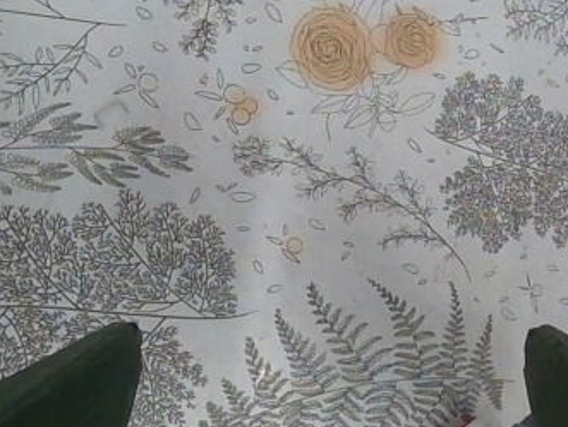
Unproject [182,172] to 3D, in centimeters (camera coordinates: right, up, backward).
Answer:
(-4.3, 1.7, -29.4)

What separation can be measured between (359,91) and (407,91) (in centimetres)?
2.5

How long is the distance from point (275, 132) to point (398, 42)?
77 mm

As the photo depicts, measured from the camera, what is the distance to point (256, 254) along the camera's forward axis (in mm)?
300

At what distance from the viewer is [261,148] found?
0.995 ft

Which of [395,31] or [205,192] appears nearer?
[205,192]

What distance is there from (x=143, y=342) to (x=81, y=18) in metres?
0.137

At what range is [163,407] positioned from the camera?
287mm

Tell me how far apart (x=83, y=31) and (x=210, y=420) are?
173 mm

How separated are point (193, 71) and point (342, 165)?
7.8 cm

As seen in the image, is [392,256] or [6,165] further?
[392,256]

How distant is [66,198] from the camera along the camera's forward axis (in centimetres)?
28.3

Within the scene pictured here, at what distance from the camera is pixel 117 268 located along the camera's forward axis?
0.938 feet

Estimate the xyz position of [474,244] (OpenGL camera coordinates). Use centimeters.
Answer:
(9.5, -1.5, -32.6)

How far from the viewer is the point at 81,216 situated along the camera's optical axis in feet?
0.931

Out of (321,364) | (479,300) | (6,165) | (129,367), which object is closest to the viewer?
(129,367)

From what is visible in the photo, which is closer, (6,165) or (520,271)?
(6,165)

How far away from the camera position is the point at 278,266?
302mm

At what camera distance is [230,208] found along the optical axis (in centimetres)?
29.8

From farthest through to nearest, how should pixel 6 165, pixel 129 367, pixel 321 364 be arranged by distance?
pixel 321 364 → pixel 6 165 → pixel 129 367

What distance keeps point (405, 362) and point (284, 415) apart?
0.209 feet

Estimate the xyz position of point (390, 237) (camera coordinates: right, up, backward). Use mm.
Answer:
(51, -12, -316)

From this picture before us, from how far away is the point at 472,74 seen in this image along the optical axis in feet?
1.086
